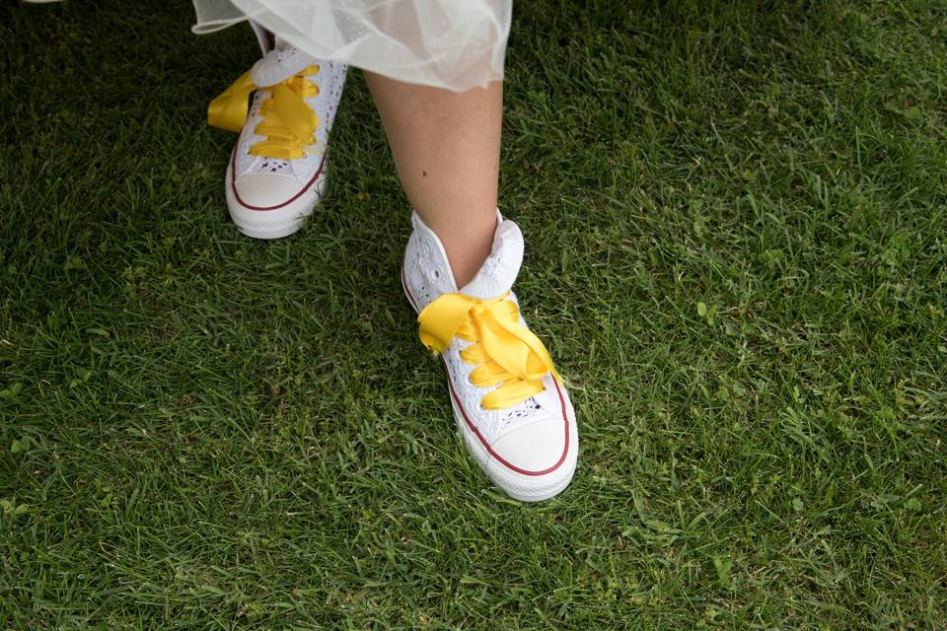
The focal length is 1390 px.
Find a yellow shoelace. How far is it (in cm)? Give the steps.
Position in the image: (489, 345)
Edge pixels: (433, 301), (545, 388)
Size in the image = sqrt((545 - 433)**2 + (388 - 301)**2) = 142 px
True size ~ 10.6 cm
Depth = focal length * true size / size in the image = 1390 * 10.6 / 142 = 103.8 cm
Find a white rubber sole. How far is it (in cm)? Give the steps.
Position in the image: (498, 468)
Edge pixels: (401, 271), (555, 494)
Size in the image = sqrt((555 - 401)**2 + (494 - 271)**2) = 271 px
True size ~ 20.0 cm
Depth = focal length * true size / size in the image = 1390 * 20.0 / 271 = 102.6 cm
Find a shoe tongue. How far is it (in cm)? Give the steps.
Position in the image: (498, 263)
Edge pixels: (481, 299), (517, 226)
Size in the image = sqrt((517 - 481)**2 + (299 - 226)**2) = 81 px
True size ~ 5.9 cm
Depth = focal length * true size / size in the image = 1390 * 5.9 / 81 = 101.2 cm
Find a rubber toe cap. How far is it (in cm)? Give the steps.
Position in the image: (534, 447)
Edge pixels: (495, 457), (568, 436)
Size in the image = sqrt((568 - 495)**2 + (457 - 436)**2) = 76 px
True size ~ 5.6 cm
Depth = focal length * true size / size in the image = 1390 * 5.6 / 76 = 102.4 cm
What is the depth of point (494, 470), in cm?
103.6
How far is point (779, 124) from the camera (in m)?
1.24
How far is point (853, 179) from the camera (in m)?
1.20
